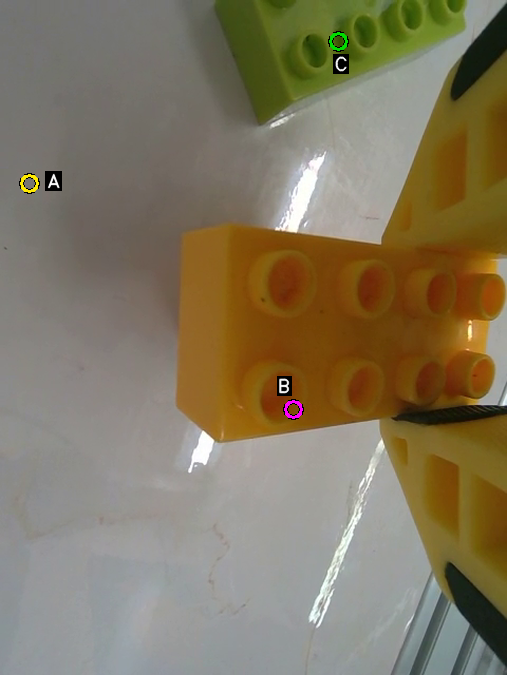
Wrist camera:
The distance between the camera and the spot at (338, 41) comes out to 104 millimeters.
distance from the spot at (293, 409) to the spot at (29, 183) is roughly 83 millimeters
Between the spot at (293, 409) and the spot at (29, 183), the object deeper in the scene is the spot at (29, 183).
